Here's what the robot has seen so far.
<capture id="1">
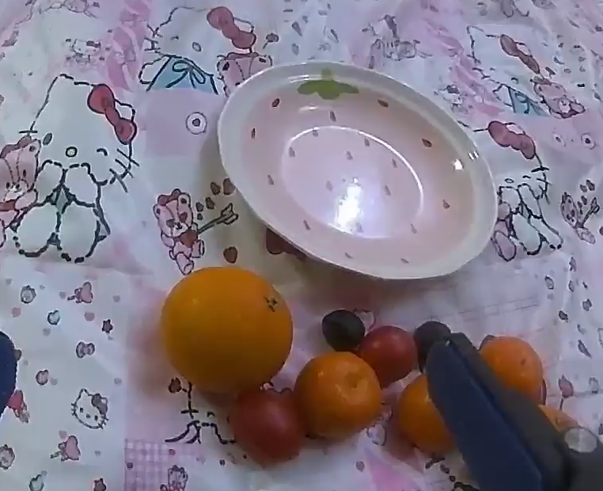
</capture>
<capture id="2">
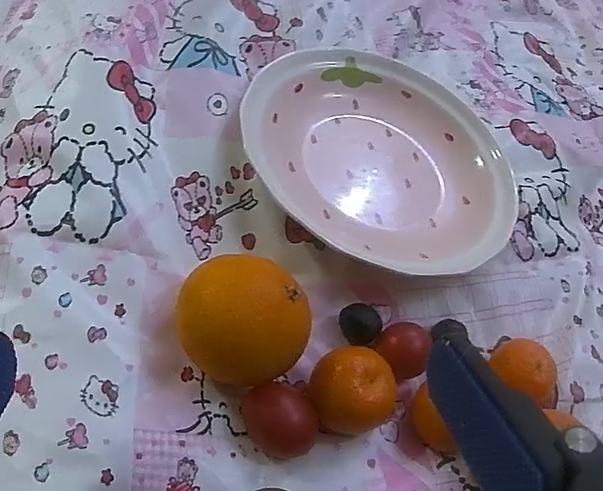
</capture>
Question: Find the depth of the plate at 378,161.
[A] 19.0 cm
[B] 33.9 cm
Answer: [B] 33.9 cm

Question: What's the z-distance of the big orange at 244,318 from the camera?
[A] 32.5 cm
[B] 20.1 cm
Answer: [B] 20.1 cm

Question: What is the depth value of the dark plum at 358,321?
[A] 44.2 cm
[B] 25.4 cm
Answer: [B] 25.4 cm

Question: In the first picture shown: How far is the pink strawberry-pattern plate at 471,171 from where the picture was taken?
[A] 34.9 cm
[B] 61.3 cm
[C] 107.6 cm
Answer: [A] 34.9 cm

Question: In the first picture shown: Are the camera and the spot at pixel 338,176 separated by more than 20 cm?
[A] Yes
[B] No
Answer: [A] Yes

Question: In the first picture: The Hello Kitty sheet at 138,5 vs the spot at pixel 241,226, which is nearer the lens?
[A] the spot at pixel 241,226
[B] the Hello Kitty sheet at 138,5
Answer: [A] the spot at pixel 241,226

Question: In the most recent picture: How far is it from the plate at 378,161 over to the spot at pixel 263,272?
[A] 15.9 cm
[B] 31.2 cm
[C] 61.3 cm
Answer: [A] 15.9 cm

